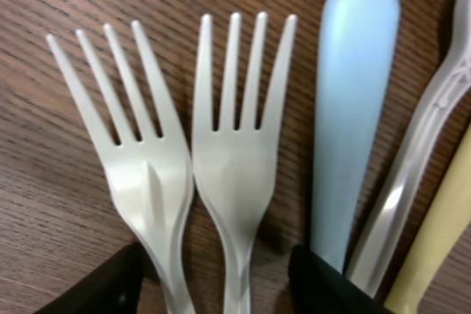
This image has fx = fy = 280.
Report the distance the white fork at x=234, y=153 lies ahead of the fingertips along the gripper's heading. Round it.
0.01 m
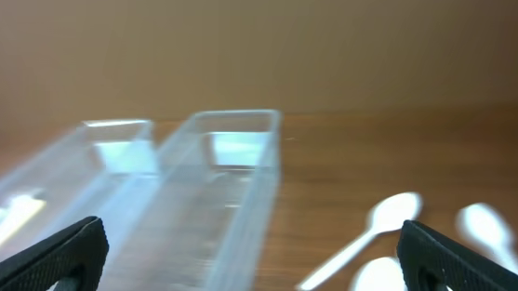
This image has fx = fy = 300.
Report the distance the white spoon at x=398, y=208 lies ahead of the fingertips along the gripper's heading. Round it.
0.20 m
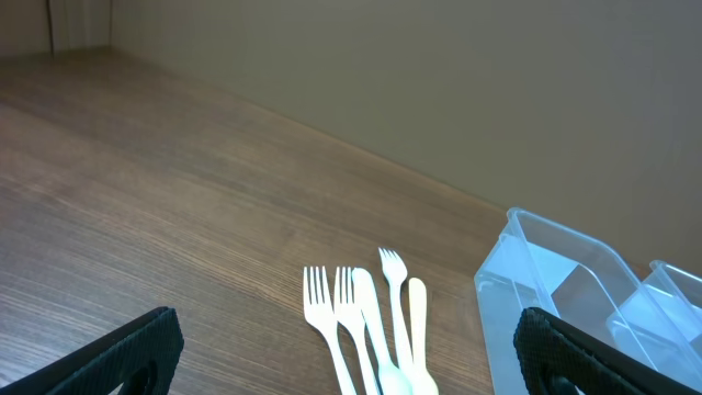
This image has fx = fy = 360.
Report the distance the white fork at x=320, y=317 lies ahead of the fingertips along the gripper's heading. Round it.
0.16 m
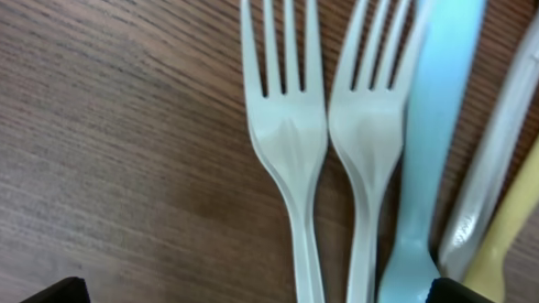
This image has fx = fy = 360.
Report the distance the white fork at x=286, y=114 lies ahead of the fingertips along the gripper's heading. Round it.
0.05 m
